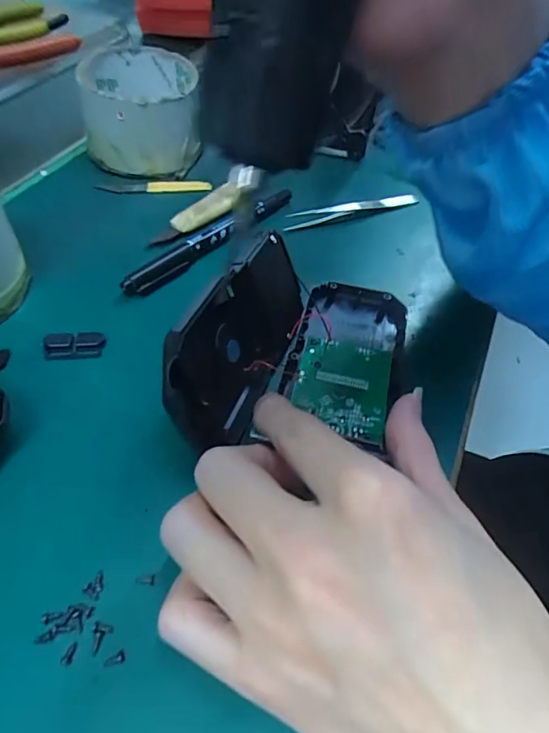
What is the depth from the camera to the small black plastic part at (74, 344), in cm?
24.9
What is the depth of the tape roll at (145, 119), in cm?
34.6
